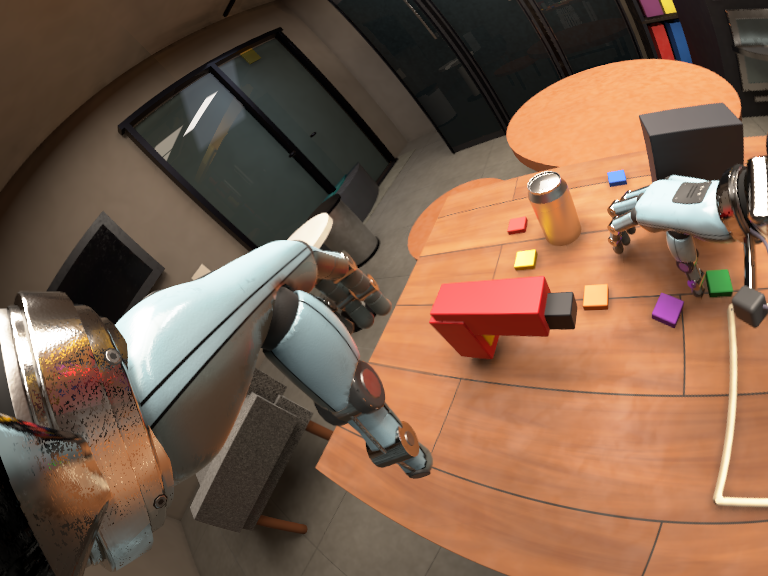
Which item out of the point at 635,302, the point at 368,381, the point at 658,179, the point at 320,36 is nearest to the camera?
the point at 368,381

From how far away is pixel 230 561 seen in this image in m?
1.31

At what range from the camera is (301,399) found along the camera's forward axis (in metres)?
2.04

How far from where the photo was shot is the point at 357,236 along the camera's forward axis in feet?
8.53

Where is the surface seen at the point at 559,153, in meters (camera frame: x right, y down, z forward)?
(0.746, -0.572, 1.063)

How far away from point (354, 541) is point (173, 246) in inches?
103.80

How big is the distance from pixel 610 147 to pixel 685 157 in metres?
0.96

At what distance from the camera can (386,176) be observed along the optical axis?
3.98 meters

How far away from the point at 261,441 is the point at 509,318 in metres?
1.20

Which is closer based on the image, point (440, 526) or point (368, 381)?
point (368, 381)

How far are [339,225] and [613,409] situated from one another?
2422 mm

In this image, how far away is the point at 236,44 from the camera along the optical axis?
8.429ft

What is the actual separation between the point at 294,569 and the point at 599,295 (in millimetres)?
1837

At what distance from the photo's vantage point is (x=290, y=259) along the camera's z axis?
0.404 feet

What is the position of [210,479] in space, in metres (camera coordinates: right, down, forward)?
(-0.712, 0.786, 0.940)

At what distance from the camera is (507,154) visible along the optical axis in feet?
7.77

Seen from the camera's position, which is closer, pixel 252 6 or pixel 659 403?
pixel 659 403

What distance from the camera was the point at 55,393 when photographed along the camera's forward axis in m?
0.02

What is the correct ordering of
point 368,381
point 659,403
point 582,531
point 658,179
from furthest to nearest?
point 658,179, point 659,403, point 582,531, point 368,381

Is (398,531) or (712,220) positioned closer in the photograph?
(712,220)

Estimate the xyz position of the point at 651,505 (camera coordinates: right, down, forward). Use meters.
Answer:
(0.251, 0.204, 0.153)

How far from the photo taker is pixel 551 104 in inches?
54.03

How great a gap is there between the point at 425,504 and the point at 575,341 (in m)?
0.28
